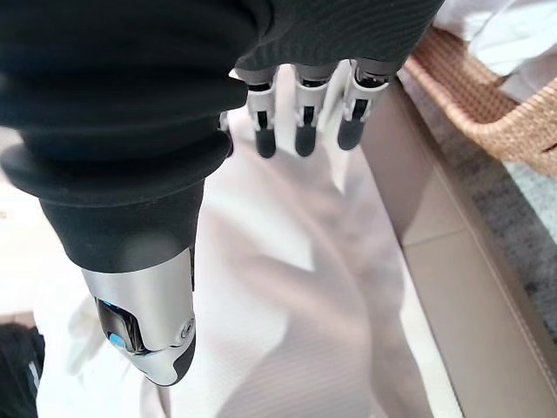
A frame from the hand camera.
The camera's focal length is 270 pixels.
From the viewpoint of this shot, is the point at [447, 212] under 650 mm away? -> Yes.
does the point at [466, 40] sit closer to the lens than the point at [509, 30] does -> No.
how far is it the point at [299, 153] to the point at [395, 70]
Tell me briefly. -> Looks like 76 mm.
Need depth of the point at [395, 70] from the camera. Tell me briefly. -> 118 mm or so.
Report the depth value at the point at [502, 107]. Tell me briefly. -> Somewhere near 295 mm.
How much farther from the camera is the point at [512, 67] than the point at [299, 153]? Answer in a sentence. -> It's 102 mm deeper.
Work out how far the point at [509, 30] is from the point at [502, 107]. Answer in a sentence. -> The distance is about 74 mm.
